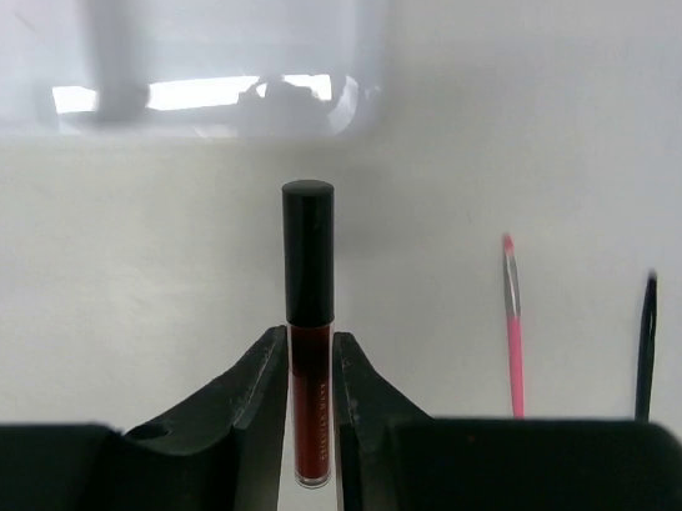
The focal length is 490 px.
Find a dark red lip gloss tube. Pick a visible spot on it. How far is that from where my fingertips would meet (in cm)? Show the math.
Where the fingertips would meet: at (311, 339), depth ~ 14.9 cm
Dark red lip gloss tube: at (307, 200), depth ~ 12.2 cm
Forward = object depth - fingertip depth = 12.2 - 14.9 = -2.7 cm
Right of the fingertips ~ 0.0 cm
Down from the fingertips ~ -3.8 cm
Total distance = sqrt(forward**2 + right**2 + down**2) = sqrt((-2.7)**2 + 0.0**2 + (-3.8)**2) = 4.7 cm
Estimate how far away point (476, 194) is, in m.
0.216
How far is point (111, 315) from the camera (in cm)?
21.6
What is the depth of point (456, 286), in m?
0.228
